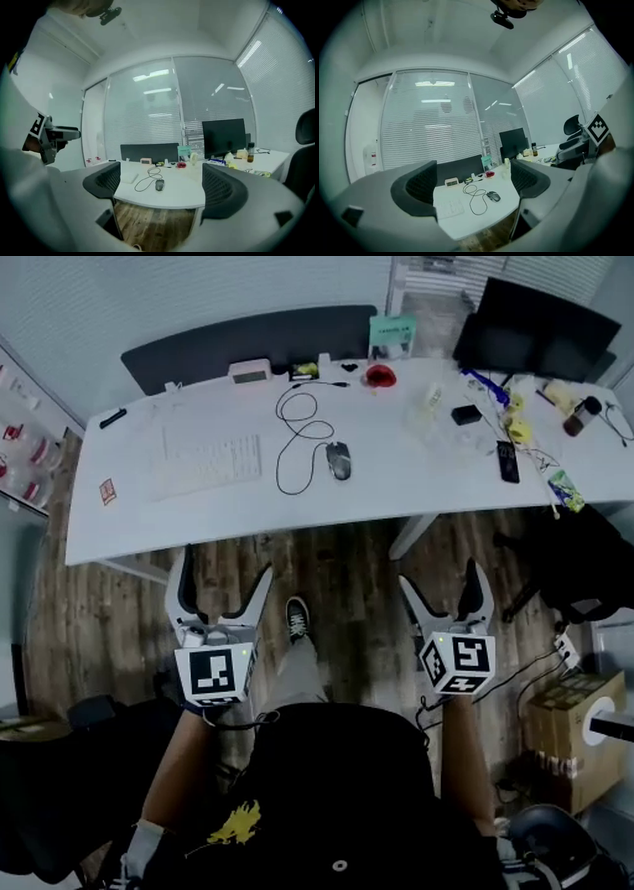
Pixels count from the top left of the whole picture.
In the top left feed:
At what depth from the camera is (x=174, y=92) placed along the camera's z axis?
1002 millimetres

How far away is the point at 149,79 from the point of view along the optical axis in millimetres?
1101

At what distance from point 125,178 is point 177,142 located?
67.9 cm

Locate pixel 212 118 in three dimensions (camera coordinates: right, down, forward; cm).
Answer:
(73.3, -10.2, 86.5)

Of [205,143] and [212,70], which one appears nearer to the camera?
[205,143]

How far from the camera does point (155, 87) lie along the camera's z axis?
106.9cm

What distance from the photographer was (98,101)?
137.5 cm

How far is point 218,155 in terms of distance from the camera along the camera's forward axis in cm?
74.0

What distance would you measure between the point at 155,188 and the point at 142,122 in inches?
32.49

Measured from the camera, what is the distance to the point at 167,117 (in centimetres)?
100.1

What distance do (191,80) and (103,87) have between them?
178.1 cm

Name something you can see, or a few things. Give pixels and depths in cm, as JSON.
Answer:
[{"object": "computer mouse", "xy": [159, 184], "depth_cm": 44.0}]

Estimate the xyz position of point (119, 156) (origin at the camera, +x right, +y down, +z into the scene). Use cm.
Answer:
(-65.6, 50.5, 112.8)

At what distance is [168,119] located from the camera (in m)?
0.998

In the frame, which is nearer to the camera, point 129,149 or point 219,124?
point 219,124

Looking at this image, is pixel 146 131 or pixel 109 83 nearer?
pixel 146 131

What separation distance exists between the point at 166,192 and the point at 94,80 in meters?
2.554

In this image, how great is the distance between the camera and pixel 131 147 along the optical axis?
3.321 ft
